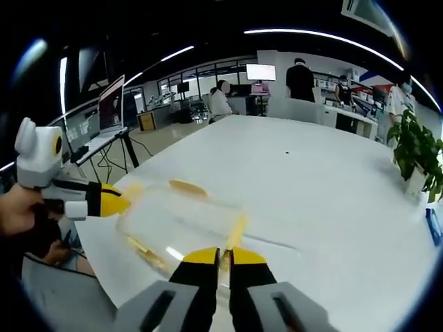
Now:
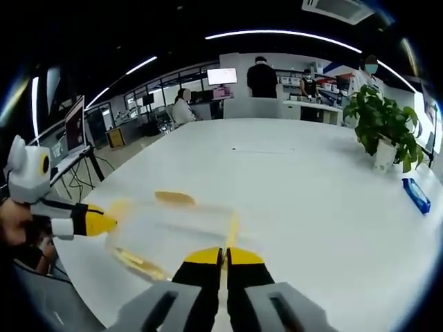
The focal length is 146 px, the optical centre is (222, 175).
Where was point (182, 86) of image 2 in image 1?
[218, 77]
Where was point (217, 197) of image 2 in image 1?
[278, 203]
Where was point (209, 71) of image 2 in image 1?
[248, 66]
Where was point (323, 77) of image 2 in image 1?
[359, 85]
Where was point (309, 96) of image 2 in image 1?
[342, 102]
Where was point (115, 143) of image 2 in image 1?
[146, 127]
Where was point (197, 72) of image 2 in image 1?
[233, 65]
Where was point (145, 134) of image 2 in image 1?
[176, 121]
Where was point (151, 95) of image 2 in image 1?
[187, 83]
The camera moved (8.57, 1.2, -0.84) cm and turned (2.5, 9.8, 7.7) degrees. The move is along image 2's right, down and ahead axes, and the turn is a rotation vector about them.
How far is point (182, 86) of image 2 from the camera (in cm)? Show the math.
Match in image 1: (218, 77)
Lens distortion: too large to triangulate
Depth: about 423.5 cm
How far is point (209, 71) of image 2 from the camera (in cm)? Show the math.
Match in image 1: (248, 66)
Lens distortion: too large to triangulate
Depth: about 214.1 cm
